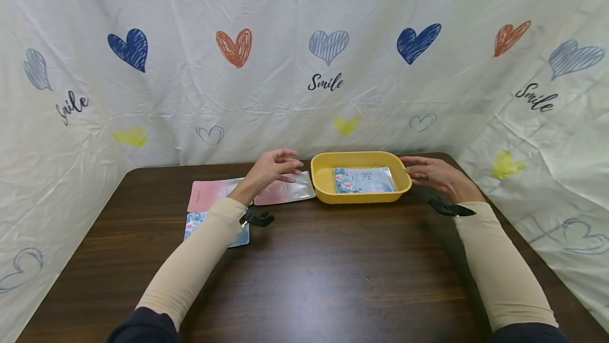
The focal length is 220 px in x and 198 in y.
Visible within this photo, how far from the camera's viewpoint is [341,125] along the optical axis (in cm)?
63.9

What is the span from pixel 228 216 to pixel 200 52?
0.383 metres

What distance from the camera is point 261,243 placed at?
502 millimetres

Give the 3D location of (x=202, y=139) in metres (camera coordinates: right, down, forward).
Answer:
(-0.267, -0.101, 0.631)

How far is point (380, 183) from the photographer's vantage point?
61.3cm

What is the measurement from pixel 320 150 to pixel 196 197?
0.398 m

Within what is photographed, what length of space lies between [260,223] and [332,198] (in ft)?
0.682

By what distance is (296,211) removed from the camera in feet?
1.907

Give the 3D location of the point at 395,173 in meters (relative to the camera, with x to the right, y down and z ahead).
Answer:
(0.275, 0.006, 0.623)

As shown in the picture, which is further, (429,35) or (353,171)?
(353,171)

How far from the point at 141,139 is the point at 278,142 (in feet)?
1.296

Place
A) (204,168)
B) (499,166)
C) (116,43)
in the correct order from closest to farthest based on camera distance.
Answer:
1. (116,43)
2. (499,166)
3. (204,168)

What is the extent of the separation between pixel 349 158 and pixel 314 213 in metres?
0.226

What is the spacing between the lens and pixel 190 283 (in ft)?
1.122

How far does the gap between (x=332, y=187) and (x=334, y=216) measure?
8.6cm

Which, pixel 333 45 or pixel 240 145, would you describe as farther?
pixel 240 145

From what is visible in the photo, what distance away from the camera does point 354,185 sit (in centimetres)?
61.0

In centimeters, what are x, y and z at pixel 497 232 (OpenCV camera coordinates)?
(34.5, 11.7, 38.7)

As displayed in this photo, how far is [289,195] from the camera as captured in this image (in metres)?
0.599

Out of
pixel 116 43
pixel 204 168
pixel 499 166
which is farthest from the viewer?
pixel 204 168

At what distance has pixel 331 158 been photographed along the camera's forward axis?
0.684m

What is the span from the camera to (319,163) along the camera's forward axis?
67.9 centimetres
